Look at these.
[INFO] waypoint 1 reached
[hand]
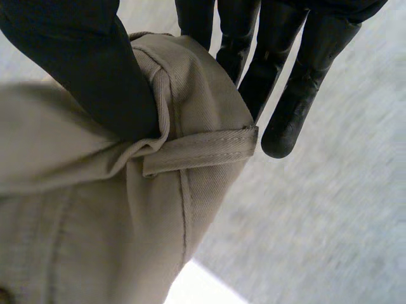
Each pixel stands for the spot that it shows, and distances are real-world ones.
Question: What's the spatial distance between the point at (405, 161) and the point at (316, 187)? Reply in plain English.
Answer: The actual distance between the point at (405, 161) and the point at (316, 187) is close to 0.197 m.

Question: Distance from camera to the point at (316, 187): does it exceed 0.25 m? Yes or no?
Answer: Yes.

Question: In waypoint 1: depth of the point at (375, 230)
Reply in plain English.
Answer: The distance between the camera and the point at (375, 230) comes out to 0.559 m.

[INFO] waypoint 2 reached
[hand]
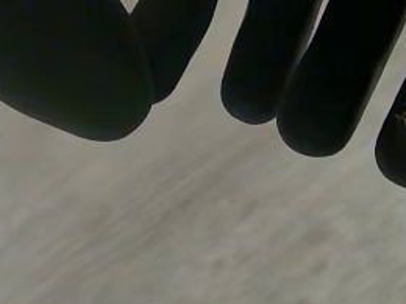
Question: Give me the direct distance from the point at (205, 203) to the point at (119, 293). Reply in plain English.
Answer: The distance from the point at (205, 203) to the point at (119, 293) is 0.146 m.

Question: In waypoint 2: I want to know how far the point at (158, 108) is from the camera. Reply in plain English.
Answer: Along the camera's viewing axis, the point at (158, 108) is 0.775 m out.

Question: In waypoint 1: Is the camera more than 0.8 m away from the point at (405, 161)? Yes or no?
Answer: No.

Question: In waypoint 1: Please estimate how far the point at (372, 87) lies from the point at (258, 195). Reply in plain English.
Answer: A string stretched from the point at (372, 87) to the point at (258, 195) would measure 0.347 m.

